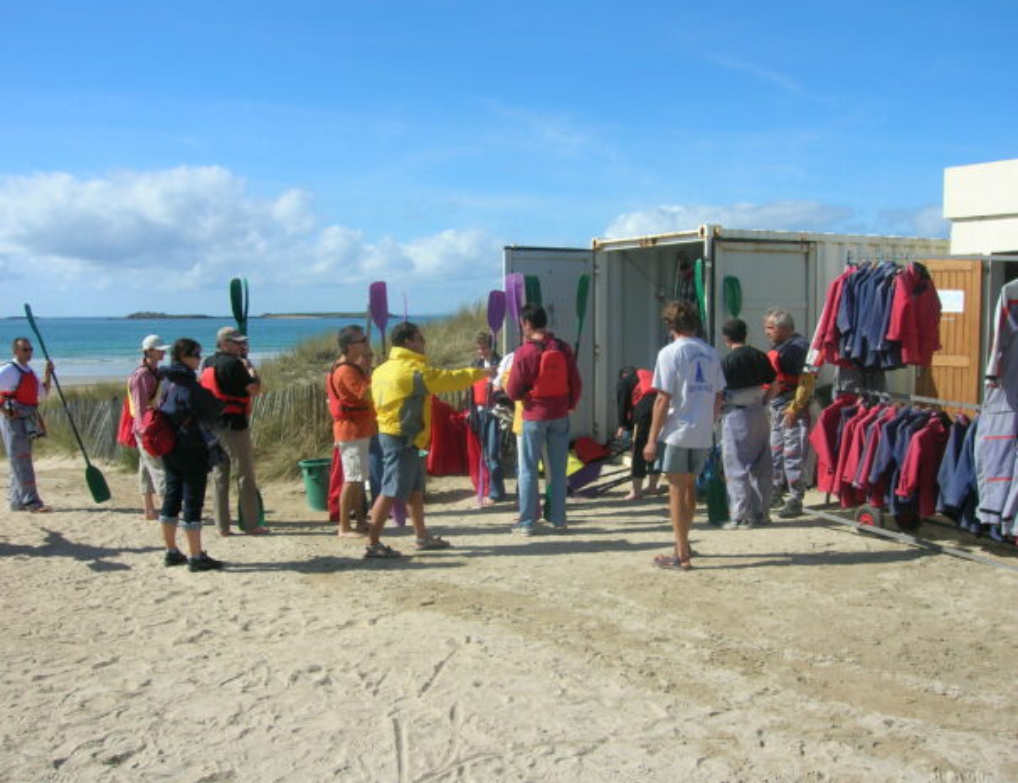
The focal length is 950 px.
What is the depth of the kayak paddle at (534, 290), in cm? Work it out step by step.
Edge pixels: (532, 274), (534, 305)
Physical size ≈ 30.9 cm
Size in the image = √((534 - 532)² + (305 - 274)²) = 31 px
Depth = focal length × physical size / size in the image = 950 × 30.9 / 31 = 946.9 cm
